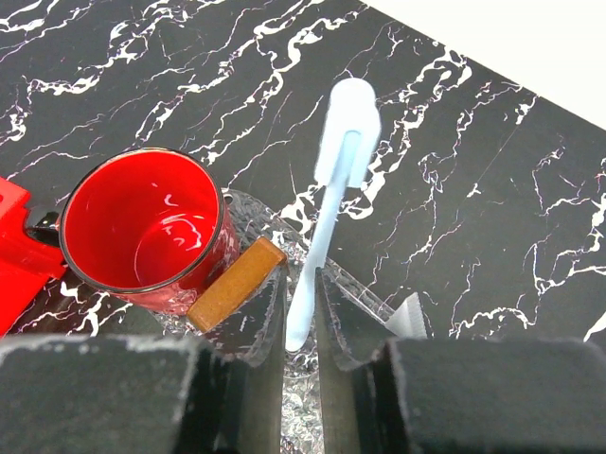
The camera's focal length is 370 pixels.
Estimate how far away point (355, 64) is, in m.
0.36
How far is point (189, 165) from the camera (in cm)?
21.9
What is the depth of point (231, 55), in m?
0.37
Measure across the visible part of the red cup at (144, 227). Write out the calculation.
Actual size ~ 8.6 cm
Endpoints: (91, 285), (202, 167)
Size in the image = sqrt((202 - 91)**2 + (285 - 167)**2) = 162 px
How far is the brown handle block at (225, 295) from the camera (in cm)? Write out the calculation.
Actual size ~ 5.7 cm
Endpoints: (196, 325), (275, 246)
Size in the image = sqrt((275 - 196)**2 + (325 - 246)**2) = 112 px
Distance from the camera = focal length * actual size / size in the image = 370 * 5.7 / 112 = 18.8 cm
